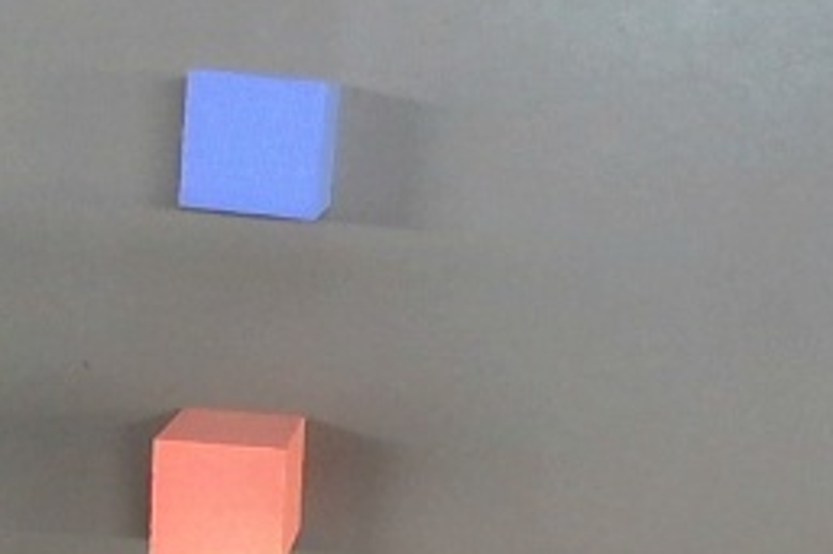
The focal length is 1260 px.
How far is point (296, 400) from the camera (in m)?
0.633
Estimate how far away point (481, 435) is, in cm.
63.5
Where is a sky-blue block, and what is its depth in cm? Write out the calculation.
Location: (260, 134)
Edges: (182, 138), (334, 151)
Span in the image = √((334 - 182)² + (151 - 138)²) = 153 px
Real span ≈ 6.7 cm
Distance = focal length × real span / span in the image = 1260 × 6.7 / 153 = 55.2 cm
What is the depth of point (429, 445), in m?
0.637
